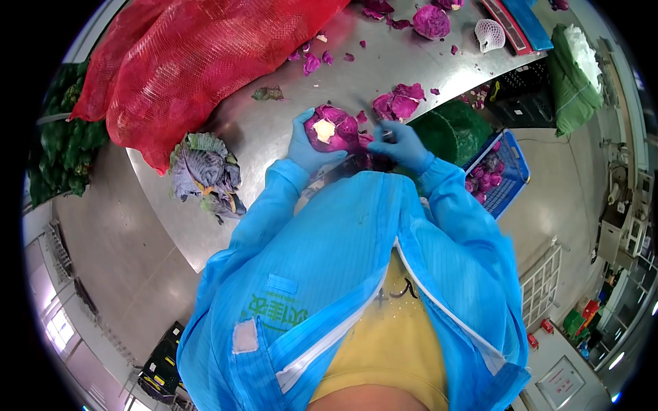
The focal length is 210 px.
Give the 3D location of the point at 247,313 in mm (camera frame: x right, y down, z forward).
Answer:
(-89, 86, 161)

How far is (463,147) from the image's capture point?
1.041 m

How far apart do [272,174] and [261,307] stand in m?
0.331

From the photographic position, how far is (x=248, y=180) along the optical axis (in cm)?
57.5

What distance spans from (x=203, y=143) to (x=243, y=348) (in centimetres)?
46.2

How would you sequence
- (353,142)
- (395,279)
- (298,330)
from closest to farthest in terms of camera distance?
(298,330) → (395,279) → (353,142)

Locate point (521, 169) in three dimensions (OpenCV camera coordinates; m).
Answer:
(1.317, -0.363, 1.153)

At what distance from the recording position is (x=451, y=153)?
0.715 m

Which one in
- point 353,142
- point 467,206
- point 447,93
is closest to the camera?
point 467,206

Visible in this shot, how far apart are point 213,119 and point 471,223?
2.476ft

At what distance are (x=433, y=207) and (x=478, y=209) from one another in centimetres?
9.8

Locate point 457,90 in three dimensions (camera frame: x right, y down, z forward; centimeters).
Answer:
(34.1, -39.3, 49.8)

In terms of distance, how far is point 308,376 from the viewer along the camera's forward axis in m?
0.126

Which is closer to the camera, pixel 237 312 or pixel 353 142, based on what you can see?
pixel 237 312

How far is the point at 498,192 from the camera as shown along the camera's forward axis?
140.1 centimetres

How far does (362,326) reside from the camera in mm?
176

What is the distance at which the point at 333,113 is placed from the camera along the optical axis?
40.5cm

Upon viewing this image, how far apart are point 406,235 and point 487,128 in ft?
4.640

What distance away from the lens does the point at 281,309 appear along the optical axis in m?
0.171

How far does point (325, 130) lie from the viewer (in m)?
0.401

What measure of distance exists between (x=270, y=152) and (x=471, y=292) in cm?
56.0

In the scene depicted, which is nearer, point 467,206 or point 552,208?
point 467,206

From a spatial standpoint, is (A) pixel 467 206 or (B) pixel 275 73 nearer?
(A) pixel 467 206
